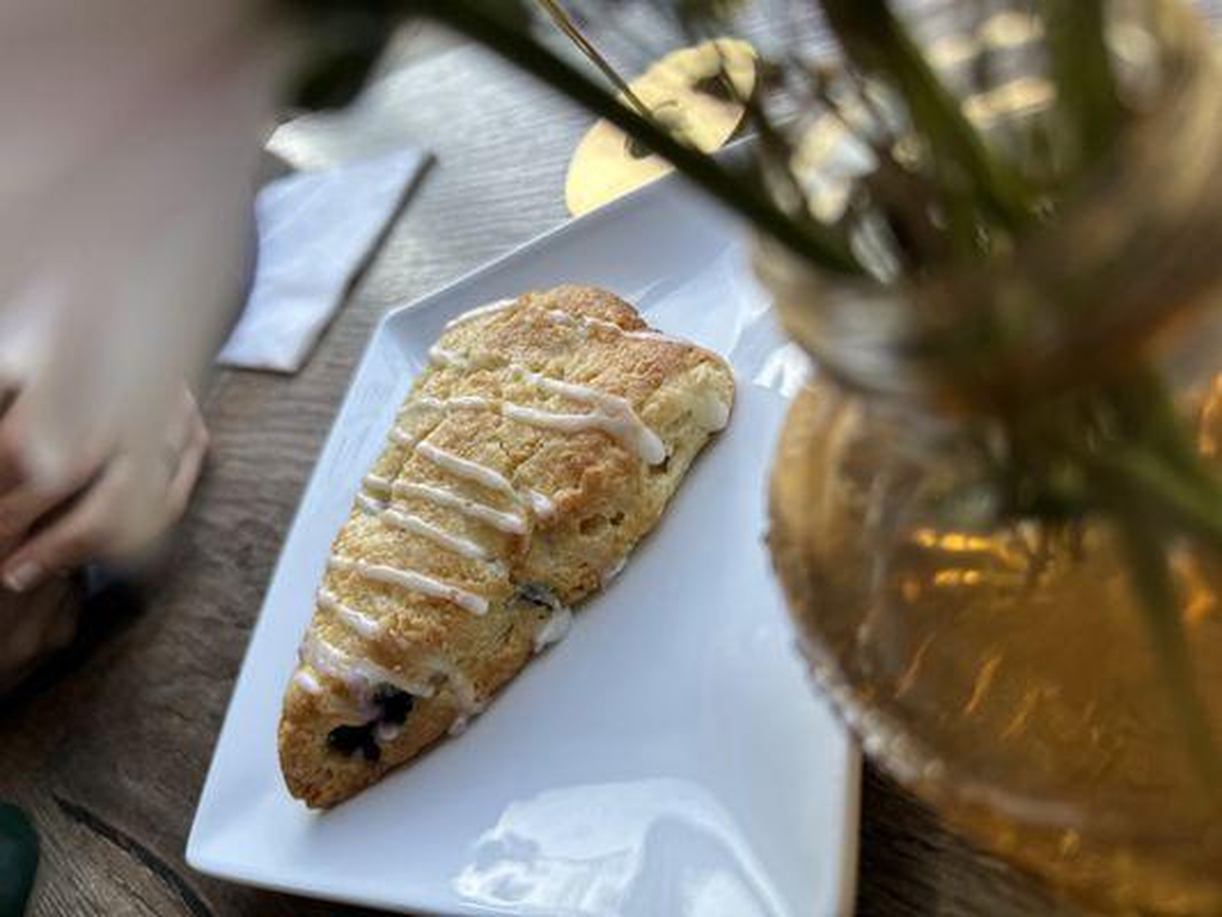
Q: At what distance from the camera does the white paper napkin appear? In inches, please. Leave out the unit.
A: 29.4
